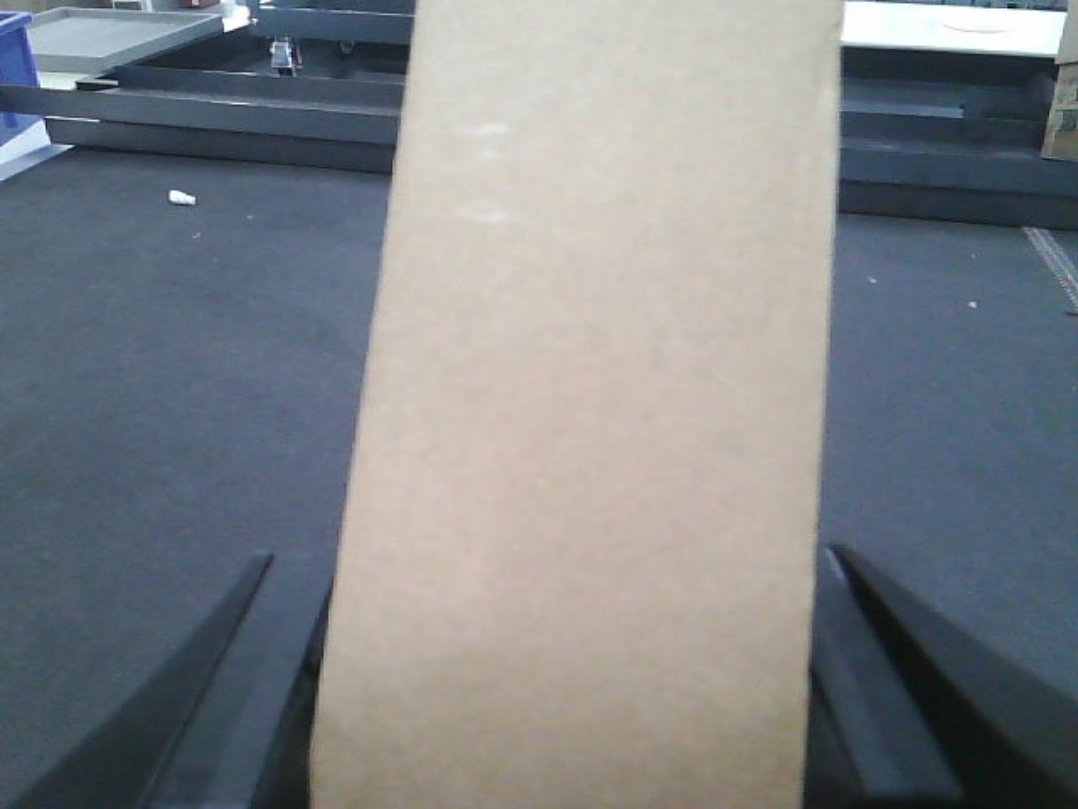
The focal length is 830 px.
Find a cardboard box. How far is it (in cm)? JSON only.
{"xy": [590, 420], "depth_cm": 8.2}
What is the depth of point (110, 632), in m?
0.487
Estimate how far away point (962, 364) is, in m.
0.740
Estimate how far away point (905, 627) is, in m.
0.085
